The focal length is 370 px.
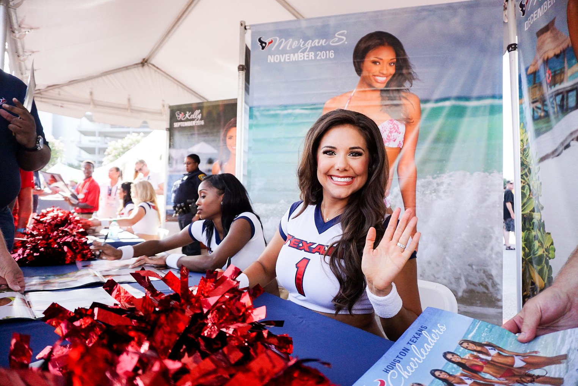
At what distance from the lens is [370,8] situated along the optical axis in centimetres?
347

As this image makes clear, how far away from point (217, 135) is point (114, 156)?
104 feet

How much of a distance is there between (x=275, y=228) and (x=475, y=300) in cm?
165

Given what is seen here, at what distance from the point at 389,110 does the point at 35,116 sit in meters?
2.38

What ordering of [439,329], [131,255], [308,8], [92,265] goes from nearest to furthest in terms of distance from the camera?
[439,329]
[92,265]
[131,255]
[308,8]

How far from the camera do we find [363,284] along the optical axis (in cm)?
135

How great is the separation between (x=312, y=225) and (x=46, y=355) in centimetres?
117

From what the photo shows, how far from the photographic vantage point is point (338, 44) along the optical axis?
3.00 m

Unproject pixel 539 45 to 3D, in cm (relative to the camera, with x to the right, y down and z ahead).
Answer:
(148, -87, 216)

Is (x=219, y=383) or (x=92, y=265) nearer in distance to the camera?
(x=219, y=383)

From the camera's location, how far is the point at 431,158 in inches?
112

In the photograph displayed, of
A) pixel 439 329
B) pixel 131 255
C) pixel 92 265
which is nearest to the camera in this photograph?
pixel 439 329

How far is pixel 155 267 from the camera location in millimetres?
1957

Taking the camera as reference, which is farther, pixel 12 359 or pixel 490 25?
pixel 490 25

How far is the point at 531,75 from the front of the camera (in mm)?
2281

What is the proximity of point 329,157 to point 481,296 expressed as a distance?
1.94m

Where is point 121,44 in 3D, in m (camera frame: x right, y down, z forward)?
(-2.30, -2.05, 5.02)

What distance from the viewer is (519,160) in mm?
2445

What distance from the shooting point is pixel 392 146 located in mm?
2924

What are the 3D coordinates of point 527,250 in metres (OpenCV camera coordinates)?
(1.57, 0.38, 2.40)

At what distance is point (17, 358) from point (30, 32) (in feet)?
14.3

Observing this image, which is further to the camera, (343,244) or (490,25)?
(490,25)

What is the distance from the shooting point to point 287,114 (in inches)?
124
